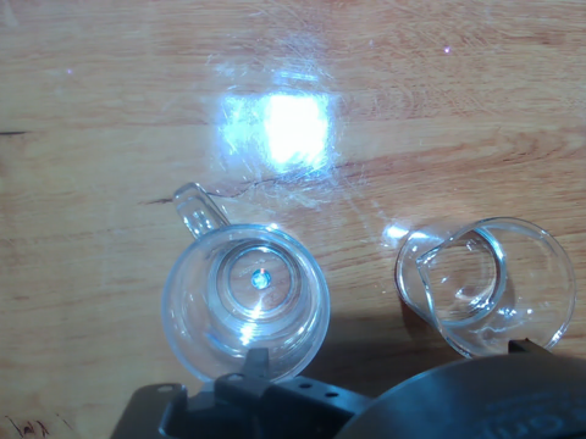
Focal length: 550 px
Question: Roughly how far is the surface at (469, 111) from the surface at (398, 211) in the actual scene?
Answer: 9.3 centimetres

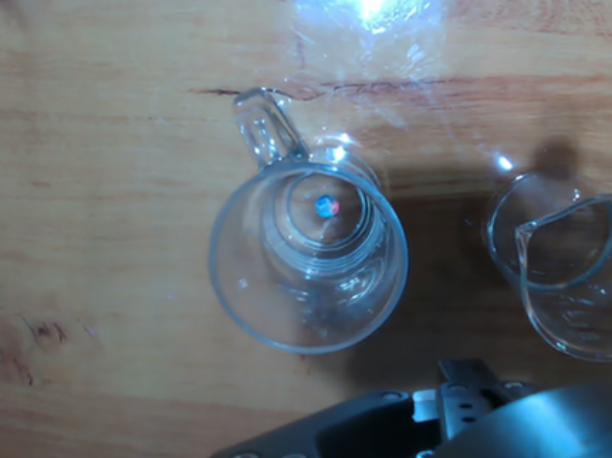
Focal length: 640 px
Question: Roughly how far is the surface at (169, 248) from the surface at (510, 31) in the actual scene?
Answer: 25.8 centimetres

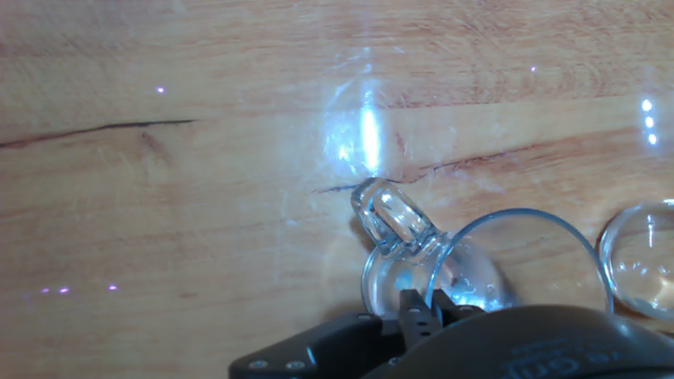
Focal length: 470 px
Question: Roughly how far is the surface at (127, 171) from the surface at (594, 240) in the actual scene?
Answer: 34.1 centimetres

